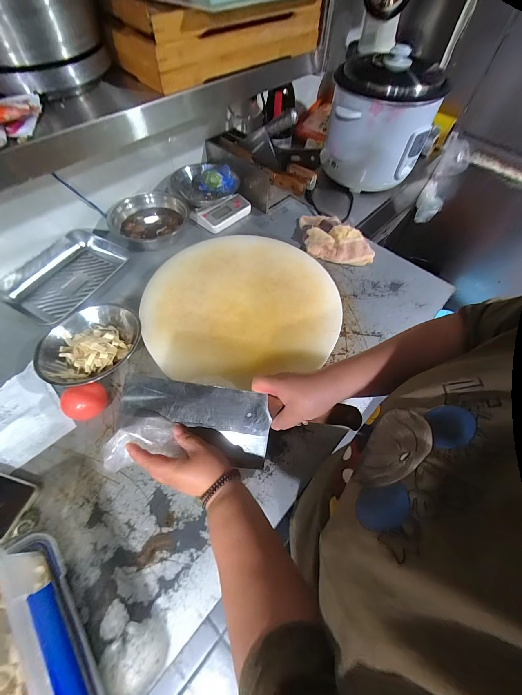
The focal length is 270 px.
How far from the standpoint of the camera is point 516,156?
94.4cm

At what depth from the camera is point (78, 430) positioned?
475mm

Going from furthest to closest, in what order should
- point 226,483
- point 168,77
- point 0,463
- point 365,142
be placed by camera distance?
point 365,142
point 0,463
point 168,77
point 226,483

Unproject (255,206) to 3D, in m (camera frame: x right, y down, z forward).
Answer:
(-0.017, -0.437, 0.823)

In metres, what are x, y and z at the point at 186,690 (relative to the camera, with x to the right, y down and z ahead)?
(-0.244, 1.128, 0.873)

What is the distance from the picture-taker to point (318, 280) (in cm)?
59.3

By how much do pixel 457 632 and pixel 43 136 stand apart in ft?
1.907

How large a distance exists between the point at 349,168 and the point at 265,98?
1.005 feet

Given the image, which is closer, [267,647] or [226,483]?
[267,647]

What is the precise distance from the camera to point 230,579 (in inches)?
9.53

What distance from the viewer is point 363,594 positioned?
0.527 ft

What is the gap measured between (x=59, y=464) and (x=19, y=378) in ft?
0.648

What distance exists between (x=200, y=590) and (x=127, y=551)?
122 mm

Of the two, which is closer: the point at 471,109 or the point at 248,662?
the point at 248,662

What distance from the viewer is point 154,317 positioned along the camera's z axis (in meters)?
0.536

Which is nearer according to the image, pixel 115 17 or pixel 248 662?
pixel 248 662

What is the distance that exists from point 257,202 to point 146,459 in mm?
770

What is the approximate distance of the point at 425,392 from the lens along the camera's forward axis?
0.236 metres

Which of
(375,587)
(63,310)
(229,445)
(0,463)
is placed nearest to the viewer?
(375,587)

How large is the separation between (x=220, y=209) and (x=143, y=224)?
0.722 feet

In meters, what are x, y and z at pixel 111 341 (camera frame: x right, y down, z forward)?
(-0.301, -0.012, 0.534)

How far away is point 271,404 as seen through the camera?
36.0 cm

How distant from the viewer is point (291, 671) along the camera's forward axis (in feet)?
0.588
